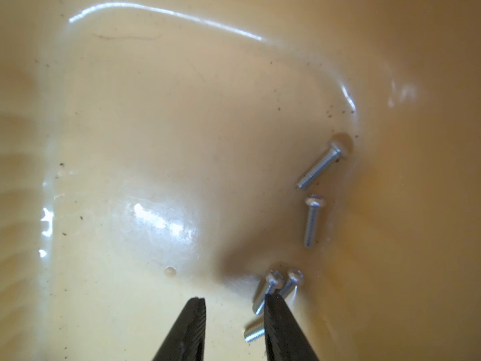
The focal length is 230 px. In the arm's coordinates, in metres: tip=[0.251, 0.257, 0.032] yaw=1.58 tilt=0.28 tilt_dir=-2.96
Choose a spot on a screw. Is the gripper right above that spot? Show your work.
Screw: pixel (337, 152)
Spot straight below the gripper: (238, 282)
Error right in the image ≈ 0.043 m
Error up in the image ≈ 0.064 m
Image right, in the arm's axes = (cos(yaw), sin(yaw)) = (cos(1.58), sin(1.58)) = (-0.009, 1.000)
Image up, in the arm's axes = (-sin(yaw), cos(yaw)) = (-1.000, -0.009)
Move = error right · image right + error up · image up = 0.043 · (-0.009, 1.000) + 0.064 · (-1.000, -0.009) = (-0.064, 0.042) m
Goal = tip + move = (0.251, 0.257) + (-0.064, 0.042) = (0.187, 0.299) m
Length of the move = √((-0.064)² + 0.042²) = 0.077 m
Lined up (within 0.02 m)? 0.077 ≥ 0.02, so no
